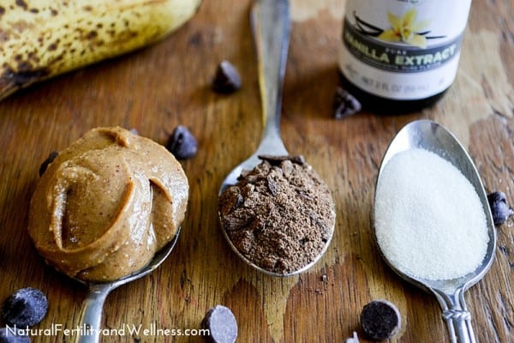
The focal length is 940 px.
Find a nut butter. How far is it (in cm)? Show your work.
Pixel: (107, 204)
Opposite edges: (42, 255), (172, 156)
Size in pixels = √((172 - 42)² + (255 - 156)²) = 163 px
Actual size ≈ 5.3 cm
Depth = focal length × actual size / size in pixels = 940 × 5.3 / 163 = 30.6 cm
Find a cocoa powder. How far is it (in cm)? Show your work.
Pixel: (278, 213)
Opposite edges: (262, 156), (294, 271)
Size in pixels = √((294 - 262)² + (271 - 156)²) = 119 px
Actual size ≈ 4.0 cm
Depth = focal length × actual size / size in pixels = 940 × 4.0 / 119 = 31.6 cm
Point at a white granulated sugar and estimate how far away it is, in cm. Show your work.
Pixel: (429, 217)
Opposite edges: (398, 153), (457, 277)
Size in pixels = √((457 - 398)² + (277 - 153)²) = 137 px
Actual size ≈ 4.7 cm
Depth = focal length × actual size / size in pixels = 940 × 4.7 / 137 = 32.2 cm
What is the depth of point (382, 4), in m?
0.332
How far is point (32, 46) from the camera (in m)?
0.351
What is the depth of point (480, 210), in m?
0.323
